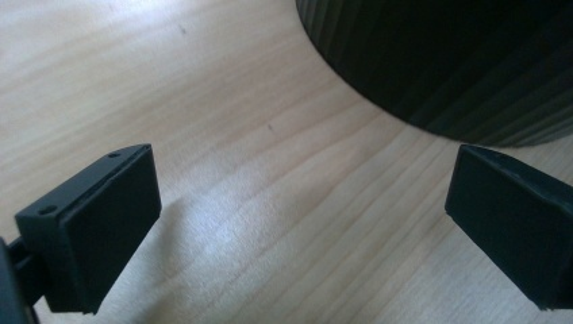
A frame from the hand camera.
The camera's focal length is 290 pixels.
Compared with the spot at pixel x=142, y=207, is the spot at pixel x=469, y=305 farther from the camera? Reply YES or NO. YES.
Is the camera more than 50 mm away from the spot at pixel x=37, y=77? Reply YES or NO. YES.
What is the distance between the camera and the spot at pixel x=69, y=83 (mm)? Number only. 127
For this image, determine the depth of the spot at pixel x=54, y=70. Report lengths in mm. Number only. 129
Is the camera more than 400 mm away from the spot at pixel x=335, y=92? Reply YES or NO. NO.
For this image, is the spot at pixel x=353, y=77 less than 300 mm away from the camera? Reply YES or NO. YES.
